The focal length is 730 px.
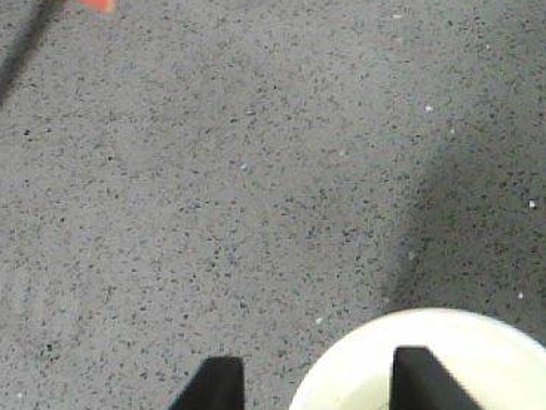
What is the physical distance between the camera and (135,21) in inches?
16.19

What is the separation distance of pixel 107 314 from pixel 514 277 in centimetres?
19.3

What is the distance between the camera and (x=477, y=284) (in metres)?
0.339

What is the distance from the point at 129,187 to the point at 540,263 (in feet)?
0.670

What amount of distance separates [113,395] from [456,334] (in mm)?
184

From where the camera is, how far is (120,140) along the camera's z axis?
385 mm

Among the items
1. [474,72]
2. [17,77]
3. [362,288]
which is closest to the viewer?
[362,288]

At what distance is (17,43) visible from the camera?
418 mm

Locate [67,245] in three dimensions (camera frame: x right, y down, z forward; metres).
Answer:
(-0.101, 0.020, 0.369)

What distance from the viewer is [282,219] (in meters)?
0.358

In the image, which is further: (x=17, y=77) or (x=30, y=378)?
(x=17, y=77)

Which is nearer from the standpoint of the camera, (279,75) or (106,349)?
(106,349)

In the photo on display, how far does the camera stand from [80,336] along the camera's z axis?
1.157 feet

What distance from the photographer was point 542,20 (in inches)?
15.21

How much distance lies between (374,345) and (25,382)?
194 millimetres

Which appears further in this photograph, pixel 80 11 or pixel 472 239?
pixel 80 11

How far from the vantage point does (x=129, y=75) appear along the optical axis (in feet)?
1.310

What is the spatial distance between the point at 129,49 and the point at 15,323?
0.155 metres

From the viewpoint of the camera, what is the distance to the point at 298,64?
0.389m

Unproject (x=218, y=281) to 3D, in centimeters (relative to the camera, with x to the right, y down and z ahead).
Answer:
(-2.5, 3.7, 35.1)

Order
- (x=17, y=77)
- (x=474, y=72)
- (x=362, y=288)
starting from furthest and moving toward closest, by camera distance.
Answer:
(x=17, y=77)
(x=474, y=72)
(x=362, y=288)

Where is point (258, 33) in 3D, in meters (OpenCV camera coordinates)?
(-0.007, -0.092, 0.399)

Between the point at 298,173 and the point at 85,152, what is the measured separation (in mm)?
112
